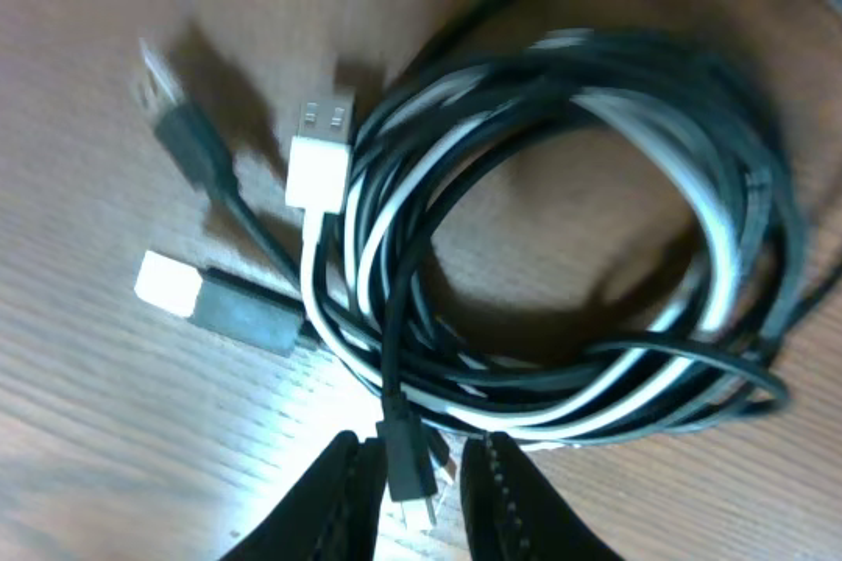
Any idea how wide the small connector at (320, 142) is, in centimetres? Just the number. 1.3
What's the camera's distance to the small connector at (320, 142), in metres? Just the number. 0.107
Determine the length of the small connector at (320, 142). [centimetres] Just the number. 2.5
